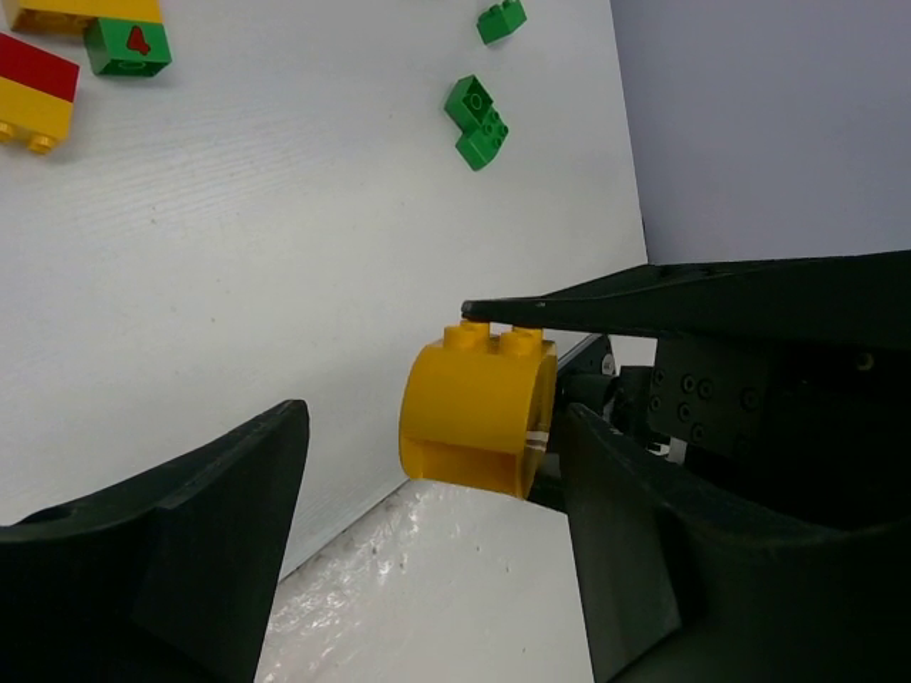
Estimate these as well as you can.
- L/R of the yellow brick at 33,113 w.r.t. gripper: Left
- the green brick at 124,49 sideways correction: Left 16.2 cm
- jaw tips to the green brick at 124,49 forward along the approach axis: 21.4 cm
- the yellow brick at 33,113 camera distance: 25.7 cm
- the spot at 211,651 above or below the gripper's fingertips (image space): Below
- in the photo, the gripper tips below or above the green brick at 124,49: Below
